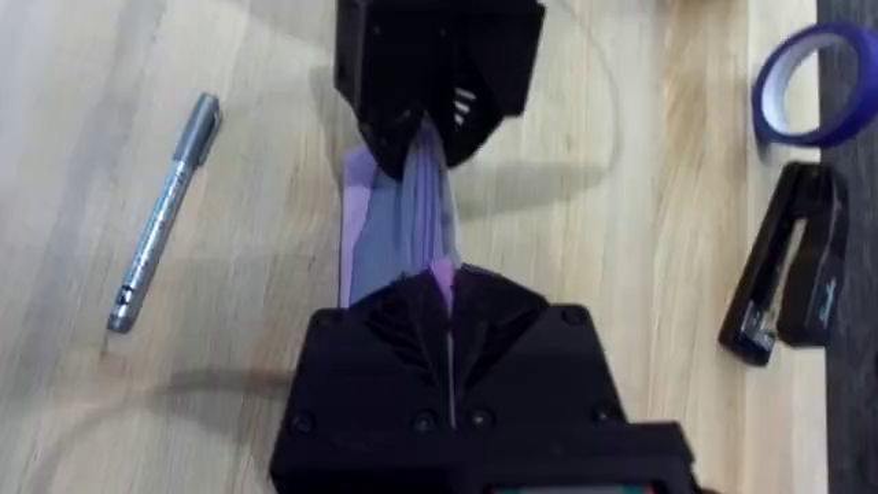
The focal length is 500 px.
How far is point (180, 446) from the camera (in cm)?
27.1
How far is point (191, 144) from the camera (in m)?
0.290
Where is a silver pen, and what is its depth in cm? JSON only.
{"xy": [194, 146], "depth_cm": 29.1}
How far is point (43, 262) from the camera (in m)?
0.266
